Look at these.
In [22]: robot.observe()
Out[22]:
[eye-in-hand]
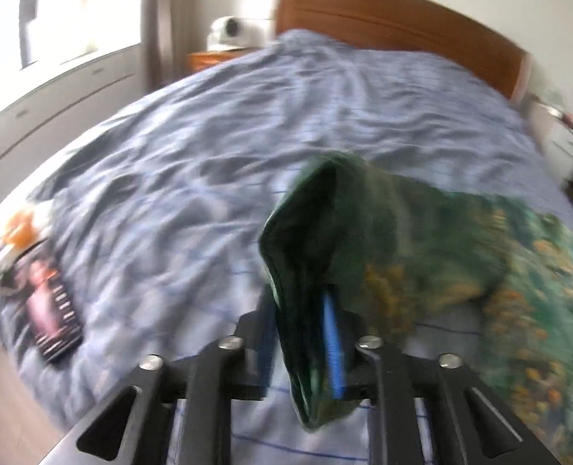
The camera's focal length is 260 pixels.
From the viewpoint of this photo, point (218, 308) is 9.9 inches away.
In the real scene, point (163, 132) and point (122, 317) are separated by 15.7 inches, point to point.
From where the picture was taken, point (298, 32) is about 49.6 inches away.
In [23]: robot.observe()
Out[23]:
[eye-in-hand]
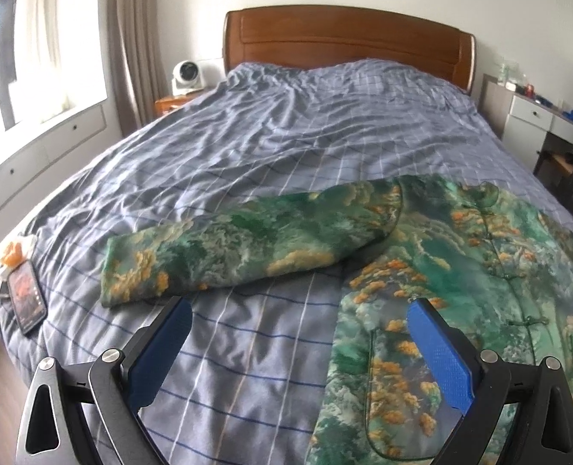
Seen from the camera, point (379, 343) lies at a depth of 9.8 inches.
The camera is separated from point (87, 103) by 62.3 inches.
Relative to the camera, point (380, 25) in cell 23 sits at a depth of 50.9 inches.
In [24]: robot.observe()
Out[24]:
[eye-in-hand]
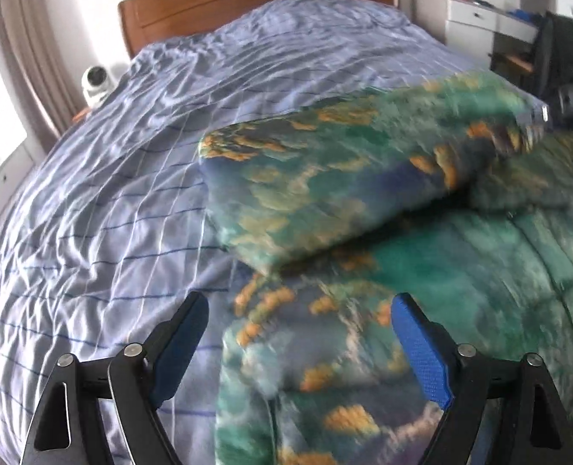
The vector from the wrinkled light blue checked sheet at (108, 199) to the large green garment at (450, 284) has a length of 16.8 inches.
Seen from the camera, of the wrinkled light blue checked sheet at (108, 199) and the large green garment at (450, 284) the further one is the wrinkled light blue checked sheet.
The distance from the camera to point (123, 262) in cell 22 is 10.4 inches.
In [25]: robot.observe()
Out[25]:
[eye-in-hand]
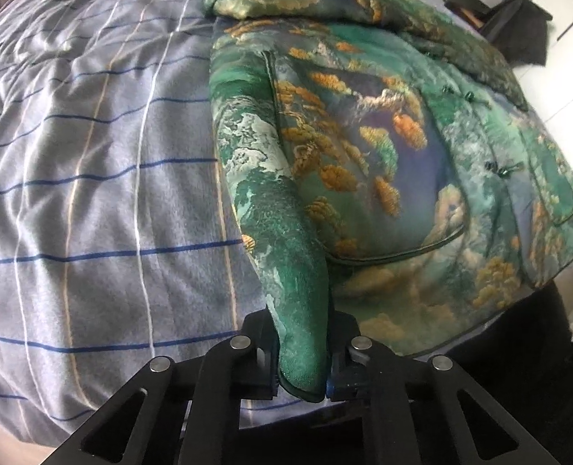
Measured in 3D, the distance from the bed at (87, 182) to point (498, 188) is 12.7 inches.
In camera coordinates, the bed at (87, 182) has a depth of 5.1 inches.
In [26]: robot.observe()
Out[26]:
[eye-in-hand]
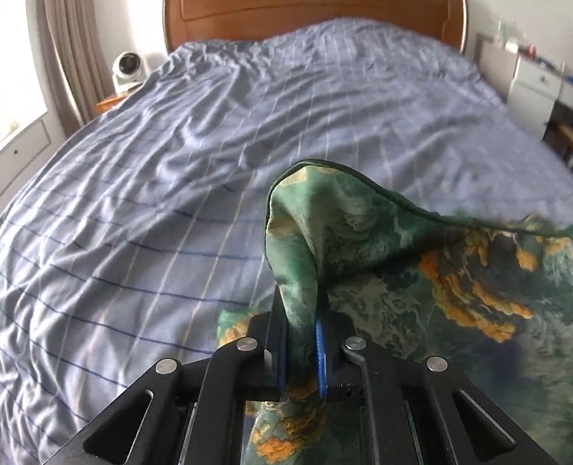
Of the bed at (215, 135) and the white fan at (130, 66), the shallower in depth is the bed.
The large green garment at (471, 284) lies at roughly 5.9 inches from the camera.
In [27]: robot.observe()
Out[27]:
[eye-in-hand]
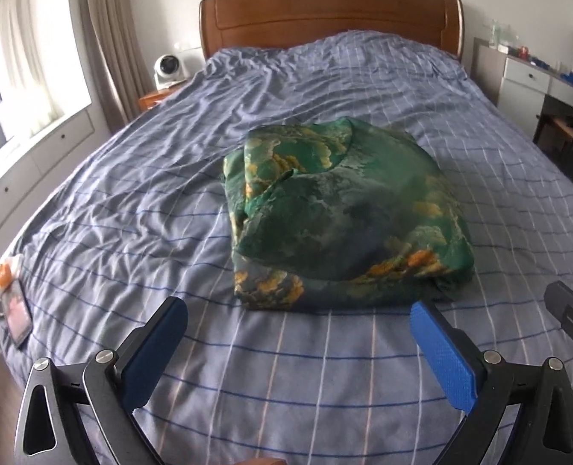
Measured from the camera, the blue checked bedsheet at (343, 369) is 9.3 inches away.
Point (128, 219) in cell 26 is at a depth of 12.5 inches.
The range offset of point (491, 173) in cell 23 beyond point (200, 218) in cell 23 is 7.6 inches.
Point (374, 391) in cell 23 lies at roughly 8.2 inches from the camera.
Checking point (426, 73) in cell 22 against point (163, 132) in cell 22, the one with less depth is point (163, 132) in cell 22.
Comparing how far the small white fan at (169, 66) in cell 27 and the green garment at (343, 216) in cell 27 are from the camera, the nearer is the green garment.
